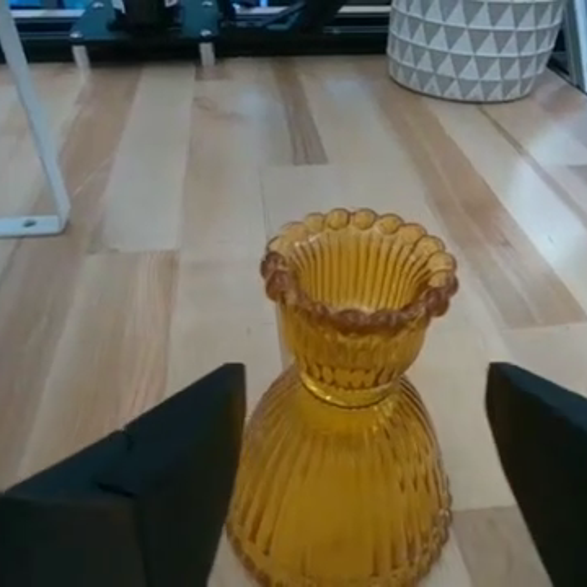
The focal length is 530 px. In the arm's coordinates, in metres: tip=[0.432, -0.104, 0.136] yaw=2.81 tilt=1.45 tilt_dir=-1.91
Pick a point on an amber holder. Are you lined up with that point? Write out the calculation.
Amber holder: pixel (351, 392)
Going straight down, the gripper lands at: (370, 392)
Error right in the picture ≈ -0.004 m
Error up in the picture ≈ 0.003 m
Picture right, in the arm's axes = (cos(yaw), sin(yaw)) = (cos(2.81), sin(2.81)) = (-0.946, 0.326)
Picture up, in the arm's axes = (-sin(yaw), cos(yaw)) = (-0.326, -0.946)
Move = error right × picture right + error up × picture up = -0.004 × (-0.946, 0.326) + 0.003 × (-0.326, -0.946) = (0.003, -0.004) m
New position = tip + move = (0.432, -0.104) + (0.003, -0.004) = (0.435, -0.108) m
Length of the move = √(0.003² + (-0.004)²) = 0.005 m
Lined up (within 0.02 m)? 0.005 < 0.02, so yes
